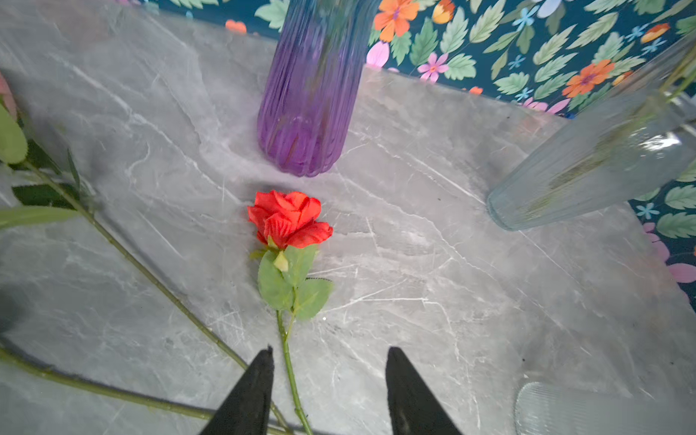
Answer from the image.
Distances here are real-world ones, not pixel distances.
From the spot at pixel (x=470, y=54) to the spot at pixel (x=422, y=262) it is 42.5 centimetres.
The spot at pixel (x=514, y=204) lies at a distance from the spot at pixel (x=222, y=211) of about 38.4 centimetres.
Along the camera's viewing axis, the spot at pixel (x=372, y=111) is 41.3 centimetres out.
The distance from the camera to the spot at pixel (x=514, y=204) is 36.8 centimetres.
